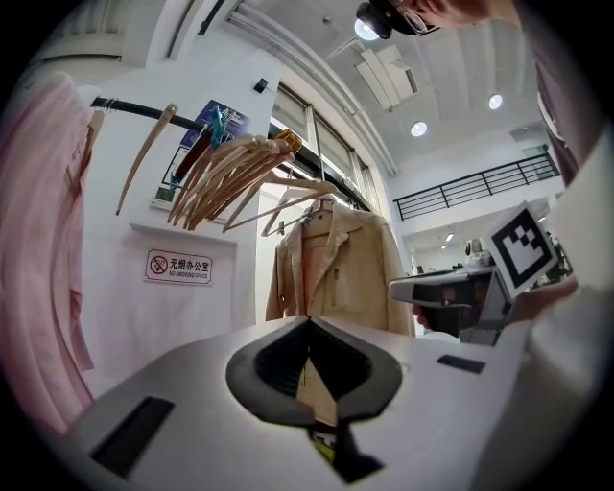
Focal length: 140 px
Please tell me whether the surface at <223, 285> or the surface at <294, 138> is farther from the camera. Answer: The surface at <223, 285>, I'd say.
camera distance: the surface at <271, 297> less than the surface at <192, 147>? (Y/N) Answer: N
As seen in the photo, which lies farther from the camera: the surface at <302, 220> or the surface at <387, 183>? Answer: the surface at <387, 183>
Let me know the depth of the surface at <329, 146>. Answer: The camera is 2.729 m from the surface at <329, 146>.
